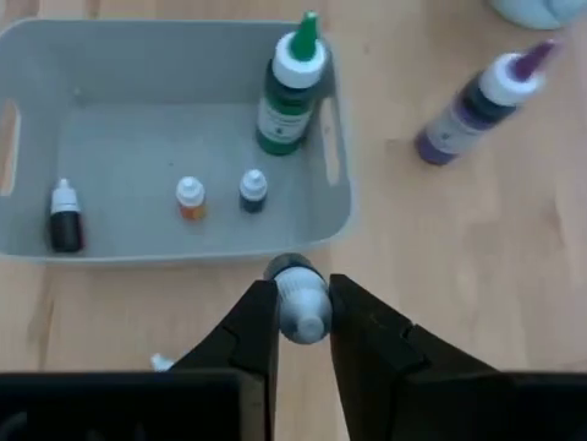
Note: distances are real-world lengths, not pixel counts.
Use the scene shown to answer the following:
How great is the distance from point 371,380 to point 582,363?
30.6 cm

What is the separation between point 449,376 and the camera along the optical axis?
5.6cm

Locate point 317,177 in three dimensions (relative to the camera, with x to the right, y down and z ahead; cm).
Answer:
(1.6, -3.1, 28.8)

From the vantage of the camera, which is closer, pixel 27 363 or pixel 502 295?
pixel 27 363

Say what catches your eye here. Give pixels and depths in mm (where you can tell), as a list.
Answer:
- tray (164, 255)
- tall green-topped bottle (286, 91): 221 mm

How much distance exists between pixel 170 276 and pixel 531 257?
26.9 cm

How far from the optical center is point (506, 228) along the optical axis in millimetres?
317

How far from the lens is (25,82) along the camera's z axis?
0.230 m

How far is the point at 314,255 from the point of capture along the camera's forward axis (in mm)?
283

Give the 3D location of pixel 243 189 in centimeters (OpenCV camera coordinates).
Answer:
(-3.3, -2.0, 25.8)

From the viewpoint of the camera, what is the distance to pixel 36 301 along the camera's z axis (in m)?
0.239

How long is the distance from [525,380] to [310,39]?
0.195 meters

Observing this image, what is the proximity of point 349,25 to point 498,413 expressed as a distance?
1.173 ft

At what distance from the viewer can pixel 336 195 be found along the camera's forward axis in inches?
10.22

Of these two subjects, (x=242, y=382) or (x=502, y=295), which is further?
(x=502, y=295)

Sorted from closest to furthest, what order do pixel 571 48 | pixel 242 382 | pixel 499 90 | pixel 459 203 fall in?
pixel 242 382 → pixel 499 90 → pixel 459 203 → pixel 571 48

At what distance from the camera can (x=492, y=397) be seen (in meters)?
0.040

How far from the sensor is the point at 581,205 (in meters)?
0.335
